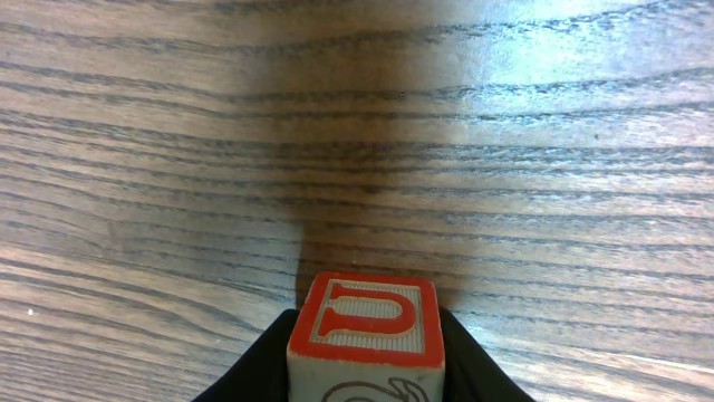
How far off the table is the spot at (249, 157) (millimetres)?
0 mm
